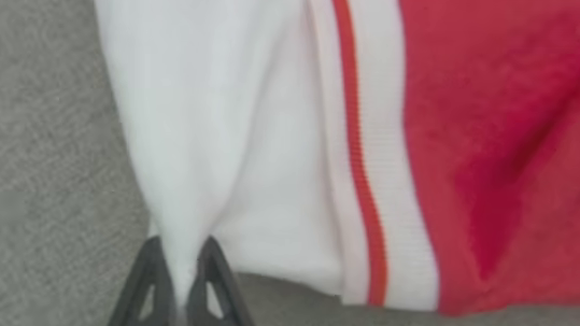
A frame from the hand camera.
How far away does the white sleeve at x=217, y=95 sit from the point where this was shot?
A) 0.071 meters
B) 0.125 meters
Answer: B
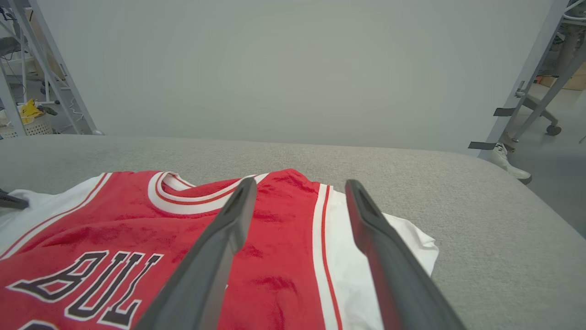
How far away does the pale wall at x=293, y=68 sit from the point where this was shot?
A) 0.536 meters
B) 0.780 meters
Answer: A
